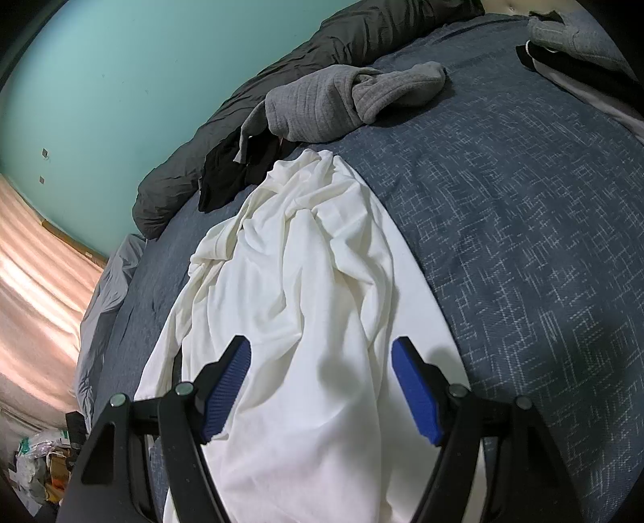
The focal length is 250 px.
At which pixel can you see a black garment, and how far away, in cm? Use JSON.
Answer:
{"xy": [234, 173], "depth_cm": 54.5}

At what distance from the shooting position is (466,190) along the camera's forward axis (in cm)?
18.5

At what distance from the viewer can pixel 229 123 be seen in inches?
30.36

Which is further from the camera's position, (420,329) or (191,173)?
(191,173)

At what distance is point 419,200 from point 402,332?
12.6cm

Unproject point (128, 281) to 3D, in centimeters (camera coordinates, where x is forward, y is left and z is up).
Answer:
(106.5, 108.0, -3.4)

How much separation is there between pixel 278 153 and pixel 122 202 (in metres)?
1.53

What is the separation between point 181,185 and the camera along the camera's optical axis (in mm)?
919

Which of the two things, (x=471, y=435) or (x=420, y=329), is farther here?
(x=420, y=329)

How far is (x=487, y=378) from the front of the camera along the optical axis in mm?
126

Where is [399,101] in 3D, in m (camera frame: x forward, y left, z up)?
(0.296, -0.117, 0.265)

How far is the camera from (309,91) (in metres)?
0.35

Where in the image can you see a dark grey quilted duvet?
(250, 109)

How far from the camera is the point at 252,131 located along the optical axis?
47.1cm

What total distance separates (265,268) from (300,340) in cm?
11.3

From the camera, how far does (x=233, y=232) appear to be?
0.37m

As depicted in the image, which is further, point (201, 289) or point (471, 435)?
point (201, 289)

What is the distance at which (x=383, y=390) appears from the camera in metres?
0.15

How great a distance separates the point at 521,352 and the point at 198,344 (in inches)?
13.85

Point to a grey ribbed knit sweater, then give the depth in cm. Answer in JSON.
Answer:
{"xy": [346, 105], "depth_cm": 33.3}
